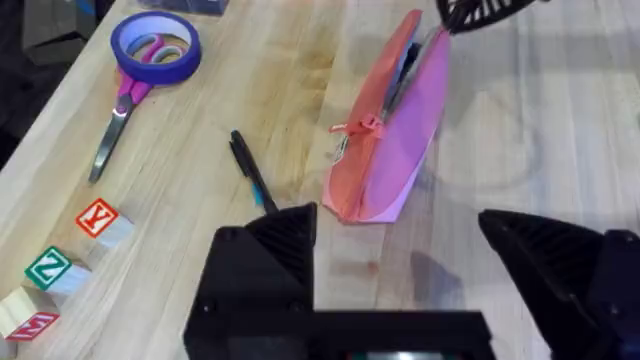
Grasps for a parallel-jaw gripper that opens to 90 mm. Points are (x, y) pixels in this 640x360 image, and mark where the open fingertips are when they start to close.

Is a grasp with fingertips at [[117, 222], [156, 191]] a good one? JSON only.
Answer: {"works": false, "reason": "finger_hits_object"}

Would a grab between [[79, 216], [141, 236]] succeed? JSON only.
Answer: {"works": true}

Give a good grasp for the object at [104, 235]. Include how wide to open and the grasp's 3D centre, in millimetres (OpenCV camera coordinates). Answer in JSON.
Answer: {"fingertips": [[90, 243], [129, 209]], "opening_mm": 45, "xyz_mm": [-199, 41, 350]}

